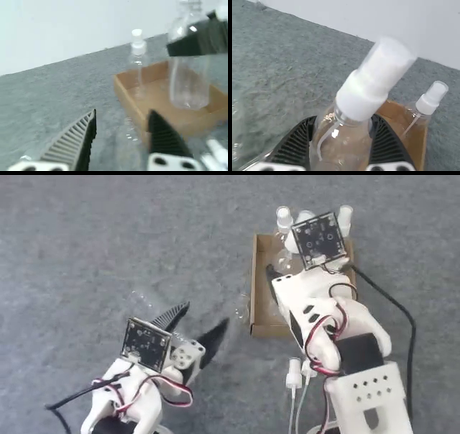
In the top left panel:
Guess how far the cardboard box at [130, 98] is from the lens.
approximately 10.8 in

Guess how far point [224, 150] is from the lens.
approximately 9.1 in

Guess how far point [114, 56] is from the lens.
approximately 20.0 in

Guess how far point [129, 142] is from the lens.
approximately 10.7 in

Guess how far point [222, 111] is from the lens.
approximately 10.2 in

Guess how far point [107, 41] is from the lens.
approximately 21.2 in

